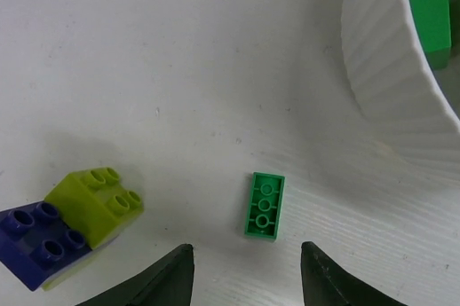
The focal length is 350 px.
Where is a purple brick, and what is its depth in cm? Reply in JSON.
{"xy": [29, 238], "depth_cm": 13.4}
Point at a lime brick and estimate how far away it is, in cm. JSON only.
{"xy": [94, 204], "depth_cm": 15.4}
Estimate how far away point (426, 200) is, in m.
0.18
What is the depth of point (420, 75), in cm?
8.4
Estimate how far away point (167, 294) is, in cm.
10.4
